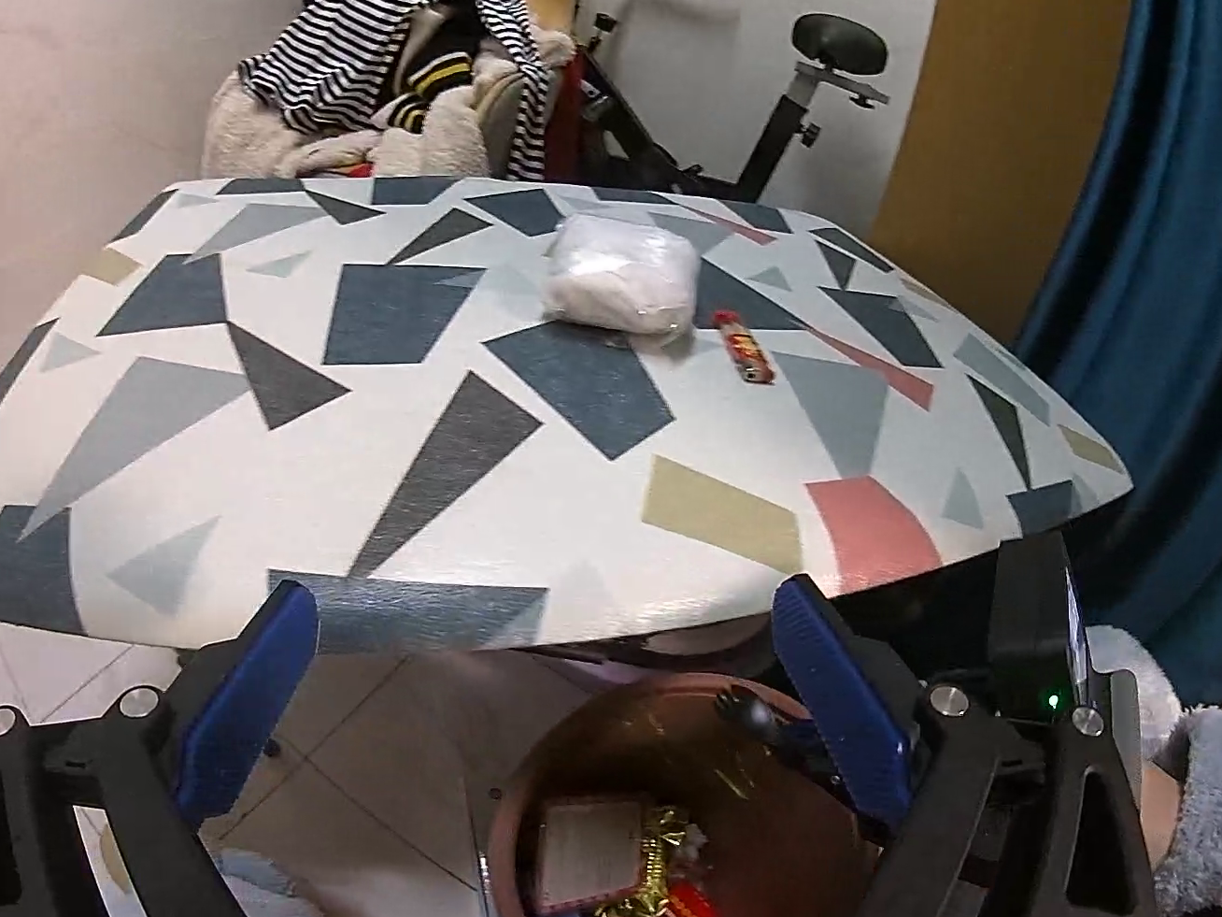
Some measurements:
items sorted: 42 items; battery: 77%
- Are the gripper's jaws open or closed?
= The jaws are open.
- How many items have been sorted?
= 42 items
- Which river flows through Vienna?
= The Danube flows through Vienna.
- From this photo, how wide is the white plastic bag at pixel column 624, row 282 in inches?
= 4.2
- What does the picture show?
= A gripper with two blue-padded jaws faces a table with a geometric pattern, which holds a white plastic-wrapped bundle and a small red packet.
